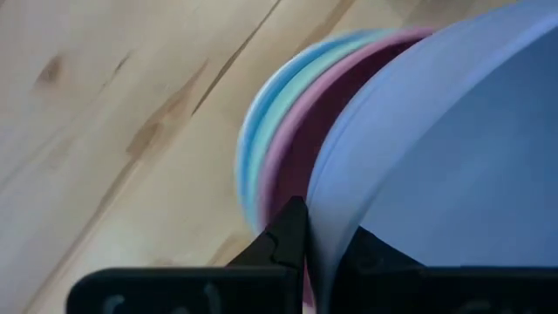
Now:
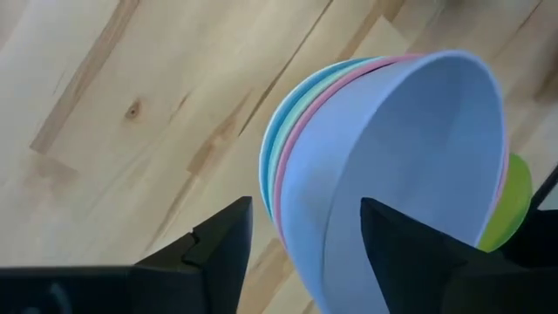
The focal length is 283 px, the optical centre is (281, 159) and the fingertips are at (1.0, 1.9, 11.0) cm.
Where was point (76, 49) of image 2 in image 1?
out of view
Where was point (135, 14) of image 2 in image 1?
out of view
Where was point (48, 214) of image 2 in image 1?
out of view
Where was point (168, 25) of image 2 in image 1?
out of view
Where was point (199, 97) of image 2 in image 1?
[141, 63]
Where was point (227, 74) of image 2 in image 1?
[177, 37]
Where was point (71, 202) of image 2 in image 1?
out of view
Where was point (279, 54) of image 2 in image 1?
[243, 19]
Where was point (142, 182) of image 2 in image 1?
[67, 163]
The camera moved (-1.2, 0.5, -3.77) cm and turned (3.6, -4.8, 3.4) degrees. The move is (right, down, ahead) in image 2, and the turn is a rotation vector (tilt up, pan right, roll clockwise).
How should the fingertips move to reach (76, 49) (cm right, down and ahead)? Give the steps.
In image 1: out of view, so can't triangulate
Estimated depth: about 21.1 cm
Right of the camera: about -15.5 cm
Down from the camera: about -8.4 cm
Offset = (right, down, depth) - fingertips = (-15.5, -8.4, 21.1) - (1.0, 1.9, 11.0) = (-16.5, -10.3, 10.1) cm
If I closed now, would that point be between the fingertips? no
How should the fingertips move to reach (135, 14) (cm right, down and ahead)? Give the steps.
In image 1: out of view, so can't triangulate
Estimated depth: about 21.5 cm
Right of the camera: about -11.2 cm
Down from the camera: about -11.2 cm
Offset = (right, down, depth) - fingertips = (-11.2, -11.2, 21.5) - (1.0, 1.9, 11.0) = (-12.2, -13.1, 10.5) cm
If I closed now, would that point be between the fingertips? no
